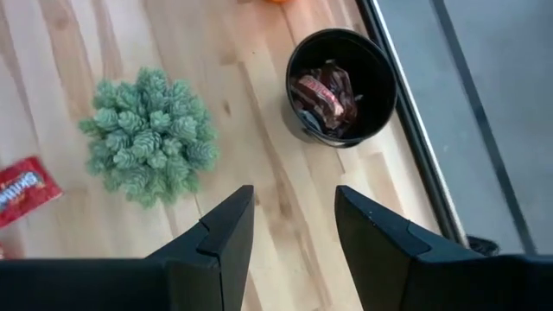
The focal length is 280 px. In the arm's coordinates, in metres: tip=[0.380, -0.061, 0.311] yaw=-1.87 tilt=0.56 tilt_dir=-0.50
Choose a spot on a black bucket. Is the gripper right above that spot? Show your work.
Black bucket: at (337, 44)
Going straight down, the gripper lands at: (255, 205)
Offset right in the image: about 0.099 m
Offset up in the image: about 0.211 m
Image right, in the arm's axes = (cos(yaw), sin(yaw)) = (cos(-1.87), sin(-1.87)) = (-0.295, -0.956)
Image up, in the arm's axes = (-sin(yaw), cos(yaw)) = (0.956, -0.295)
Move = offset right * image right + offset up * image up = 0.099 * (-0.295, -0.956) + 0.211 * (0.956, -0.295) = (0.173, -0.157) m
Target = tip + move = (0.380, -0.061) + (0.173, -0.157) = (0.553, -0.218) m
Length of the move = sqrt(0.173^2 + (-0.157)^2) = 0.234 m
Lined up (within 0.02 m)? 0.234 >= 0.02, so no
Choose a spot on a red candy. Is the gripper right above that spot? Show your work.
Red candy: at (29, 188)
Going straight down, the gripper lands at: (255, 205)
Offset right in the image: about -0.298 m
Offset up in the image: about 0.018 m
Image right, in the arm's axes = (cos(yaw), sin(yaw)) = (cos(-1.87), sin(-1.87)) = (-0.295, -0.956)
Image up, in the arm's axes = (-sin(yaw), cos(yaw)) = (0.956, -0.295)
Move = offset right * image right + offset up * image up = -0.298 * (-0.295, -0.956) + 0.018 * (0.956, -0.295) = (0.105, 0.280) m
Target = tip + move = (0.380, -0.061) + (0.105, 0.280) = (0.485, 0.219) m
Length of the move = sqrt(0.105^2 + 0.280^2) = 0.299 m
Lined up (within 0.02 m)? 0.299 >= 0.02, so no
